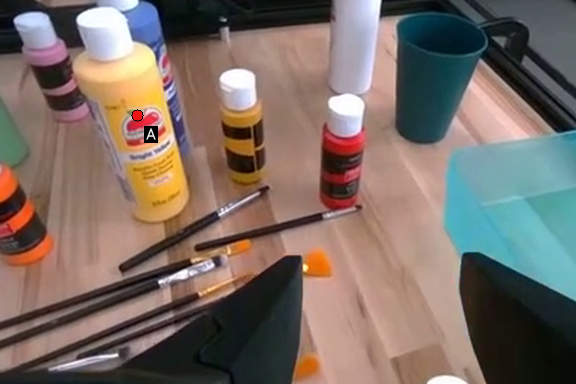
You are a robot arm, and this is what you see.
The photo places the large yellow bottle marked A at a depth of 30 cm.
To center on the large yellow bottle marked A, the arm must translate left.
